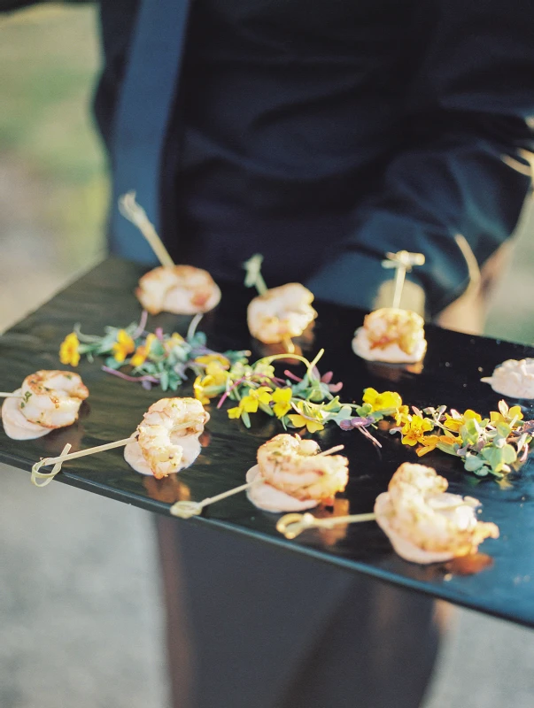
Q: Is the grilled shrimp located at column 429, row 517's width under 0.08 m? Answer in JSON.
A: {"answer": true}
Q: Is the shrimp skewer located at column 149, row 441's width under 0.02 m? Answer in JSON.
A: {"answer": false}
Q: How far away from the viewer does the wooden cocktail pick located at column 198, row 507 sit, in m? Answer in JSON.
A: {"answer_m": 0.519}
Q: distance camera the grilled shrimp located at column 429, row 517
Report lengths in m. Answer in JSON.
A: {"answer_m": 0.495}
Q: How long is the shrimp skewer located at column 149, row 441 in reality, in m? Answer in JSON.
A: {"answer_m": 0.093}
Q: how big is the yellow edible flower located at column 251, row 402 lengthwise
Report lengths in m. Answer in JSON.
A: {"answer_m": 0.027}
